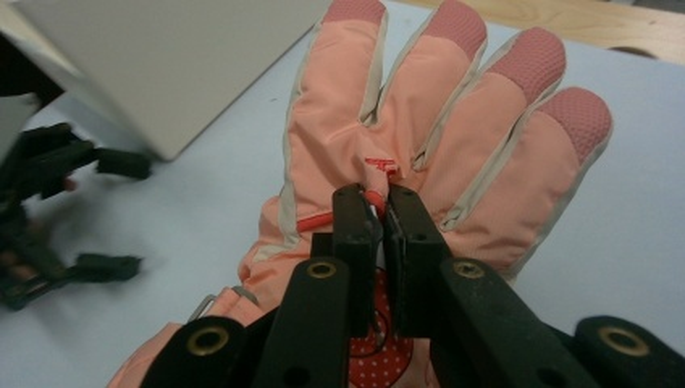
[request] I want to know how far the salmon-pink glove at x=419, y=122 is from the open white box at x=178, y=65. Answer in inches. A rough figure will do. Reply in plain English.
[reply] distance from the salmon-pink glove at x=419, y=122 to the open white box at x=178, y=65 is roughly 9 in
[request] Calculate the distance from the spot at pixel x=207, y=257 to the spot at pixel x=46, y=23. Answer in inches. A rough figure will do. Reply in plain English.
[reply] As the crow flies, the spot at pixel x=207, y=257 to the spot at pixel x=46, y=23 is 7 in.
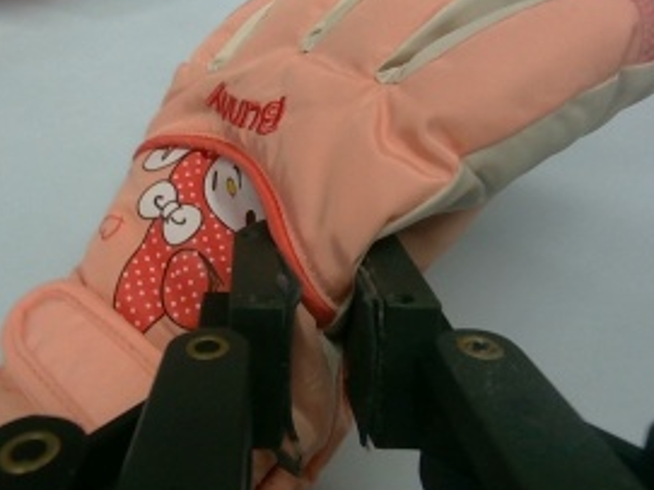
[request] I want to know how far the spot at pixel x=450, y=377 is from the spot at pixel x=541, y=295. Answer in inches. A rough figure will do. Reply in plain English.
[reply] distance from the spot at pixel x=450, y=377 to the spot at pixel x=541, y=295 is roughly 4 in
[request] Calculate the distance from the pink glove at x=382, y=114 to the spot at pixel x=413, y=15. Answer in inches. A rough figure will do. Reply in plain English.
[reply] As the crow flies, the pink glove at x=382, y=114 to the spot at pixel x=413, y=15 is 1 in.
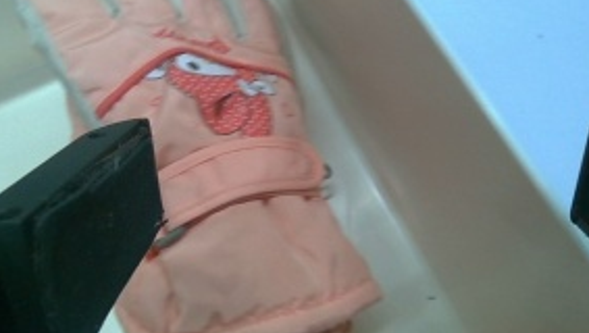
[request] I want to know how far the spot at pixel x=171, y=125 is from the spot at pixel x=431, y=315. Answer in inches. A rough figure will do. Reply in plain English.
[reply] distance from the spot at pixel x=171, y=125 to the spot at pixel x=431, y=315 is roughly 6 in
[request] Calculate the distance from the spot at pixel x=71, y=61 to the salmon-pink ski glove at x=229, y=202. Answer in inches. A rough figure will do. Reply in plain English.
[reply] As the crow flies, the spot at pixel x=71, y=61 to the salmon-pink ski glove at x=229, y=202 is 4 in.
